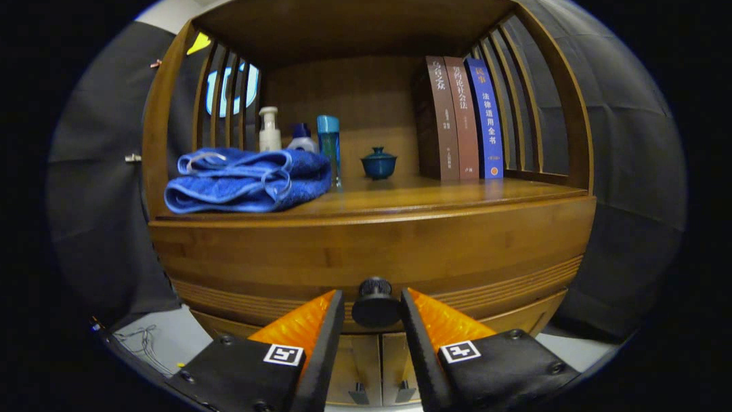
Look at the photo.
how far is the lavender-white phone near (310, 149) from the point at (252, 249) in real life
The camera can't see the lavender-white phone from here.

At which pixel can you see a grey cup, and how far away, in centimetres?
I don't see a grey cup.

Looking at this photo, is the small lidded cup or the point at (272, 260) farther from where the picture was taken?
The small lidded cup

